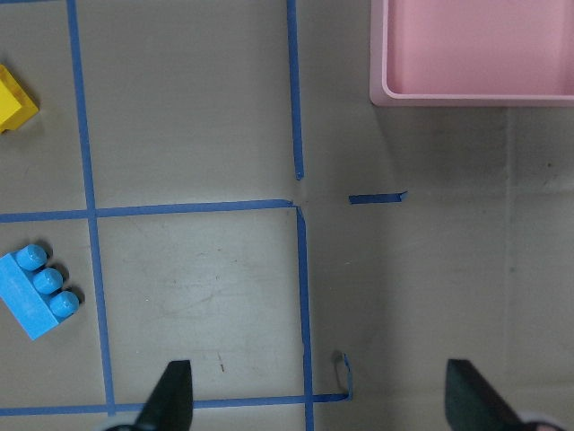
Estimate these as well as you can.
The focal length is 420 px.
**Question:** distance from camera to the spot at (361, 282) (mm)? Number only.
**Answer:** 487

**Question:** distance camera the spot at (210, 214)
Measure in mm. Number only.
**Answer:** 478

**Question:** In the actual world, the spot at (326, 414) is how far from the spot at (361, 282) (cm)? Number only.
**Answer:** 17

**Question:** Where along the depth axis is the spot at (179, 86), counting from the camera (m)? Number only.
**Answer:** 0.46

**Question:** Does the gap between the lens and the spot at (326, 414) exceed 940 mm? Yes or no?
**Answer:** No

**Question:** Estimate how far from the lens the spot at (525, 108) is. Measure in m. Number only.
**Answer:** 0.47

